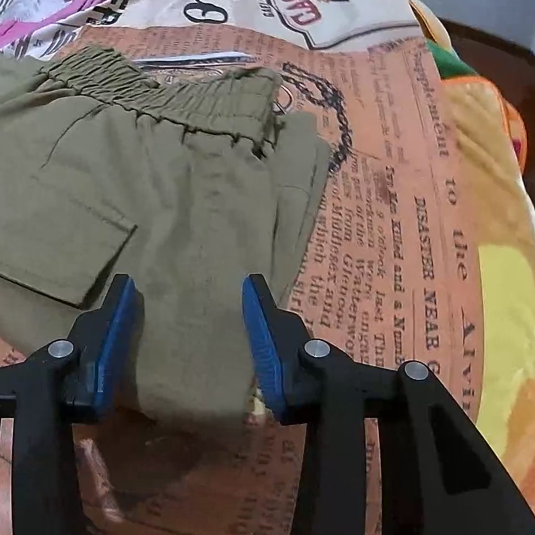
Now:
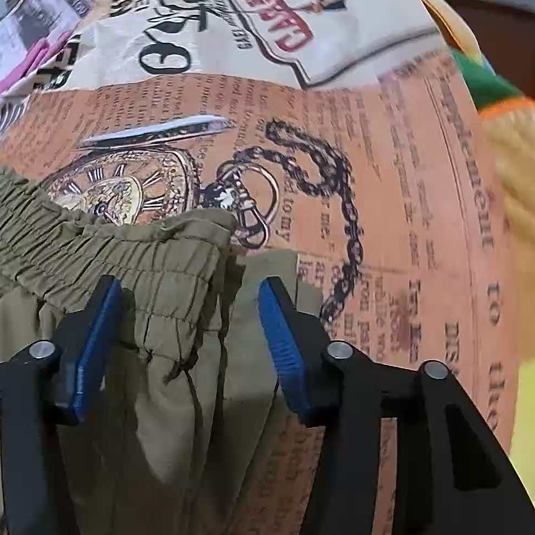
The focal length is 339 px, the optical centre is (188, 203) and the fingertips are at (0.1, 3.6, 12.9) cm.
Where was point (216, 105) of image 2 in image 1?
[245, 48]
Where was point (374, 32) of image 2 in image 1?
[369, 19]
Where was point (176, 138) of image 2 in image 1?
[214, 64]
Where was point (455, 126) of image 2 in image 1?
[422, 83]
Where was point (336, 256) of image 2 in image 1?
[333, 138]
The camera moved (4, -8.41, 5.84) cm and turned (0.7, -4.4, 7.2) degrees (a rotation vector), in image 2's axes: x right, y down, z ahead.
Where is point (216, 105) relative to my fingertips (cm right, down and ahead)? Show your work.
Same point in image 1: (245, 48)
Lens distortion: too large to triangulate
Depth ≈ 24.4 cm
Right of the camera ≈ 2.1 cm
Down from the camera ≈ -7.3 cm
Offset = (right, down, depth) − fingertips = (2.1, -7.3, 24.4) − (0.1, 3.6, 12.9) = (2.0, -10.9, 11.5) cm
Between the fingers? no
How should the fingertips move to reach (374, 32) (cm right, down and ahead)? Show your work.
Same point in image 1: (369, 19)
Lens distortion: too large to triangulate
Depth ≈ 23.2 cm
Right of the camera ≈ 16.1 cm
Down from the camera ≈ -14.8 cm
Offset = (right, down, depth) − fingertips = (16.1, -14.8, 23.2) − (0.1, 3.6, 12.9) = (16.0, -18.4, 10.3) cm
Between the fingers? no
